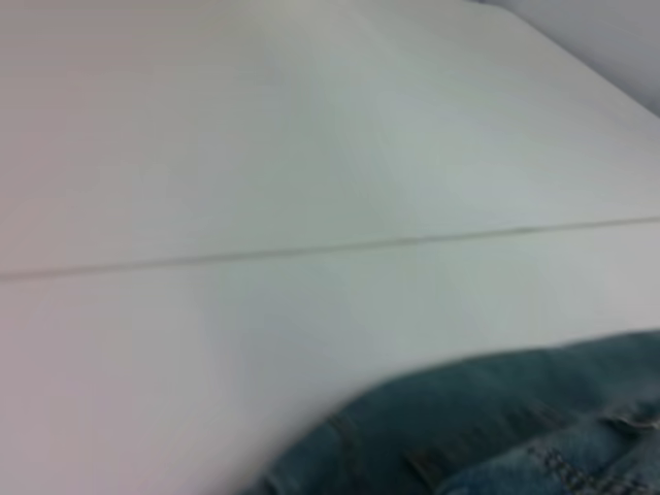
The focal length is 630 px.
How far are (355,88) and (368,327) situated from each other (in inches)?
14.77

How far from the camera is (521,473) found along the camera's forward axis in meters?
0.345

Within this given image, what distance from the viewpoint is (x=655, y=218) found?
0.669m

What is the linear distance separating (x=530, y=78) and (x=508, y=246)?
18.11 inches

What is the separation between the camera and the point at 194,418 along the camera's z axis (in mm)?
325

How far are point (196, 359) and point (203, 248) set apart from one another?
98mm

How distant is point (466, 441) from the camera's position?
1.145 ft

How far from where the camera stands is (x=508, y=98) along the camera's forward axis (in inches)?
32.37

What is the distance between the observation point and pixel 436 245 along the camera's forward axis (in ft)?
1.678

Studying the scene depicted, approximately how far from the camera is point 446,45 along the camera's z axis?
3.004 feet

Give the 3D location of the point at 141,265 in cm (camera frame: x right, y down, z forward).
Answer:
(-11.5, 0.9, 40.1)

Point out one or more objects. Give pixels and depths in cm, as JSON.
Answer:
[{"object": "shorts", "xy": [516, 432], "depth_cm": 36.6}]

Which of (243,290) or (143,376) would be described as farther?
(243,290)

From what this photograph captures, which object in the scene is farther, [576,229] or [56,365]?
[576,229]

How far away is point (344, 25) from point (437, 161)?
33.1cm

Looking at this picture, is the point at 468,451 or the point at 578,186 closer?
the point at 468,451

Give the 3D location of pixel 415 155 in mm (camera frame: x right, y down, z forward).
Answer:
(91, -95, 624)

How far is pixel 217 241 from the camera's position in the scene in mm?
436
